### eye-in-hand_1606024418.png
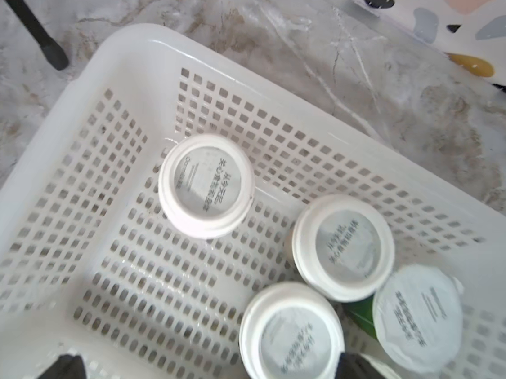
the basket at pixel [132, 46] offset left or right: 5.6 cm to the left.
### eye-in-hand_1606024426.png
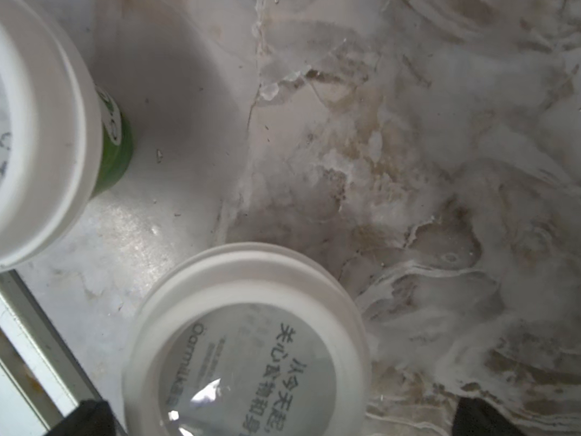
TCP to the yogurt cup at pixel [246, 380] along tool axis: 1.3 cm.
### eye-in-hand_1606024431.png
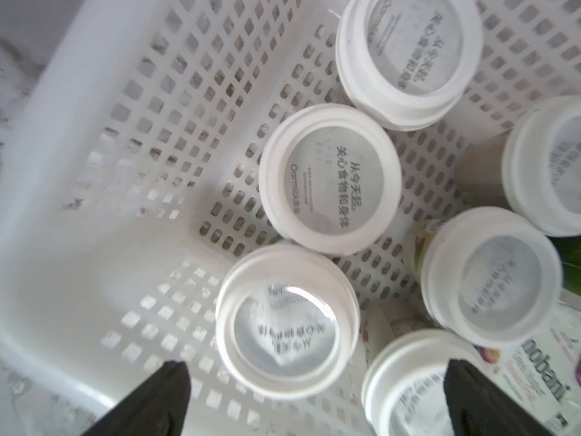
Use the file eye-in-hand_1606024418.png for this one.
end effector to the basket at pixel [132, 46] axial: 16.2 cm.
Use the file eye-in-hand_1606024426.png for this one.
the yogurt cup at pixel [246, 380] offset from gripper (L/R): 1.3 cm to the left.
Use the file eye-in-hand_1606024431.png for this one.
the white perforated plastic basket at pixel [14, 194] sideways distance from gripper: 10.7 cm to the left.
